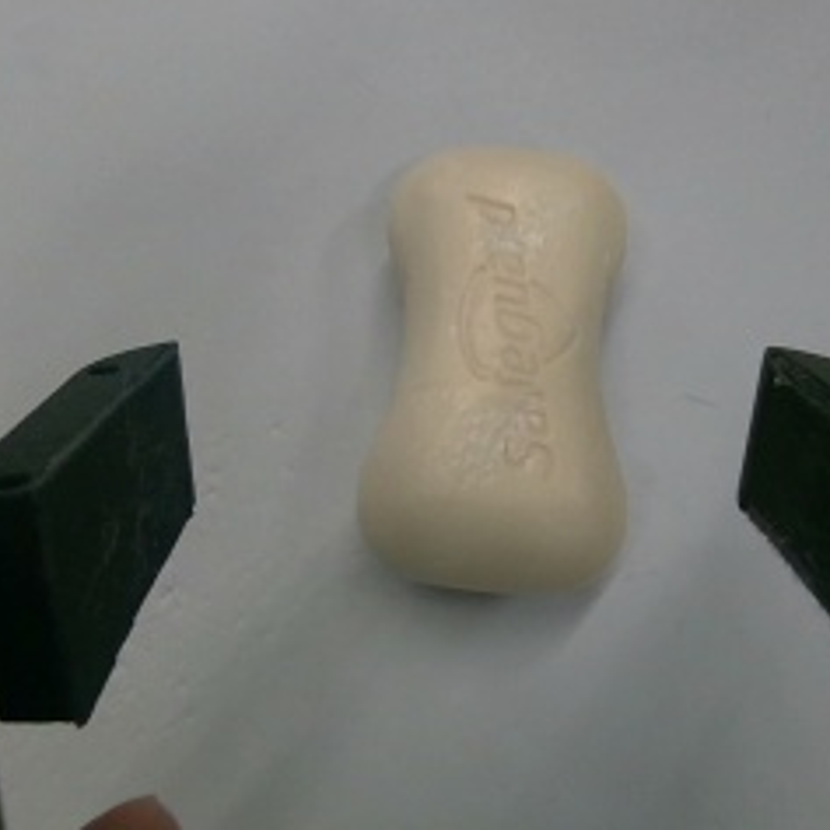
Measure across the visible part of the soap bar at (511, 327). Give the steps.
Real size ≈ 8.7 cm
Edges: (483, 591), (531, 153)
Size in pixels = √((531 - 483)² + (591 - 153)²) = 441 px
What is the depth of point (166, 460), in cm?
9.8
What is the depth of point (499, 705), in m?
0.150
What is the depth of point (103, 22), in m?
0.200
